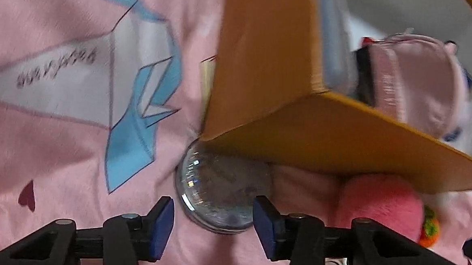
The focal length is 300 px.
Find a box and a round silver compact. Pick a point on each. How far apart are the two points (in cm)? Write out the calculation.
Box: at (271, 108), depth: about 12.2 cm
Round silver compact: at (217, 187), depth: about 19.3 cm
Gap in the image plane: about 5.0 cm
Depth gap = 19.3 - 12.2 = 7.1 cm
Straight-line distance = sqrt(gap in the image plane^2 + depth gap^2) = sqrt(5.0^2 + 7.1^2) = 8.7 cm
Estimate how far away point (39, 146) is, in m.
0.120
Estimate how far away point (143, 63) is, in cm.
16.0
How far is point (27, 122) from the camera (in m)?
0.112
